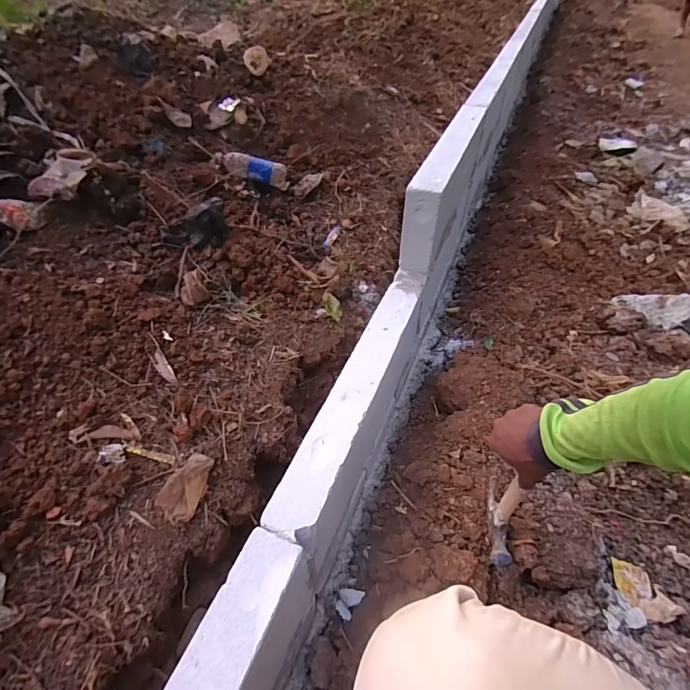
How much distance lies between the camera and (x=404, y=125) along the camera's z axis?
1.73 m

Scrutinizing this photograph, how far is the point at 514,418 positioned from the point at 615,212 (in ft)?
5.26

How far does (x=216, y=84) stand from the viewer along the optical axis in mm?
1287

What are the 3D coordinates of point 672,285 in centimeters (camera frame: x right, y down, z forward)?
(111.1, -20.1, 131.7)

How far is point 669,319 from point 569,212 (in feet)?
2.09

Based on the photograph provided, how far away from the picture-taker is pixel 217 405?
2.364ft

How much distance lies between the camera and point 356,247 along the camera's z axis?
1.20 m

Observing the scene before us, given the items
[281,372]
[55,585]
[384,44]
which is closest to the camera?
[55,585]

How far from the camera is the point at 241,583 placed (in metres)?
0.48

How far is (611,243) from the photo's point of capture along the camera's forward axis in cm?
142.2

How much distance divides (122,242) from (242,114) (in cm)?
64.1

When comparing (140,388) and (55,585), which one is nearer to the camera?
(55,585)

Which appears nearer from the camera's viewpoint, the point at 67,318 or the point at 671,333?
the point at 67,318

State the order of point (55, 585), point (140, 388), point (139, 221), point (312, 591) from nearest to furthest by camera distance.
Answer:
point (55, 585) < point (312, 591) < point (140, 388) < point (139, 221)

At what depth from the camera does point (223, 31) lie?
157.1 centimetres

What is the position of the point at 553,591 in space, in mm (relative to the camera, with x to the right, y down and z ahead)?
(342, 405, 638)

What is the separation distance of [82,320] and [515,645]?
2.601ft

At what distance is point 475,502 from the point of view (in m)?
0.70

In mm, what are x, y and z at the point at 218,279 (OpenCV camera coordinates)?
(-285, -147, 874)

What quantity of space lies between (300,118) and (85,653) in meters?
1.52

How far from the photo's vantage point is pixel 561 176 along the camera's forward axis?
5.883ft

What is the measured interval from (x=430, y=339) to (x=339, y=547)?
2.055ft

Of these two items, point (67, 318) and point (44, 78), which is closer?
point (67, 318)
